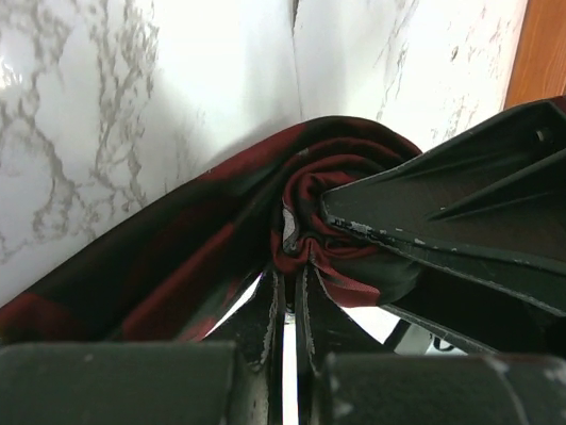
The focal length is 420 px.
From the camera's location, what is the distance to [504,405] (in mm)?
30

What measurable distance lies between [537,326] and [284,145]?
0.11 m

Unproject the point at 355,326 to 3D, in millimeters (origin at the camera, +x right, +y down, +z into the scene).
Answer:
(16, 24, 88)

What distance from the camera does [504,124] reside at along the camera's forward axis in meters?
0.13

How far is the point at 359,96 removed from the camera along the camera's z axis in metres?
0.19

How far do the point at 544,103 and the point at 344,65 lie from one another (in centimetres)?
7.8

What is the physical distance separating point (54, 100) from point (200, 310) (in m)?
0.08

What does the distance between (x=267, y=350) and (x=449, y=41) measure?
247mm

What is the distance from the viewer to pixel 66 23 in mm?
88

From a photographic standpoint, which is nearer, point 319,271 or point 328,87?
point 319,271

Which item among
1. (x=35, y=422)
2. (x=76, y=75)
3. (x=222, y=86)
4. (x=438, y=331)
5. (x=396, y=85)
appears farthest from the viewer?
(x=396, y=85)

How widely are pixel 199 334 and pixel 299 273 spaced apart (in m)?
0.04

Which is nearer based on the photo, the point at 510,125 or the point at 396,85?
the point at 510,125

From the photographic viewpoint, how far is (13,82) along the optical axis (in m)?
0.08

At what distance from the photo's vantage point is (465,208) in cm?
12.2

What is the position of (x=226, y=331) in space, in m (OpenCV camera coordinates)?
(-0.012, 0.025, 0.086)

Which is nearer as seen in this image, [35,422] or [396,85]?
[35,422]

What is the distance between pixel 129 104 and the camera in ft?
0.35

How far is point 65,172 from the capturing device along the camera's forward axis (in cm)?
9.8

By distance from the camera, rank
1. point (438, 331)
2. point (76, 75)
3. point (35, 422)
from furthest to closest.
point (438, 331), point (76, 75), point (35, 422)

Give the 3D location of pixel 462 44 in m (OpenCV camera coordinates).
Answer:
(0.120, -0.112, 0.274)

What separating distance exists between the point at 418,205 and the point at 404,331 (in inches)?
12.05

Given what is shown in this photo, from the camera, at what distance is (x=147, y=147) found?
0.11 metres
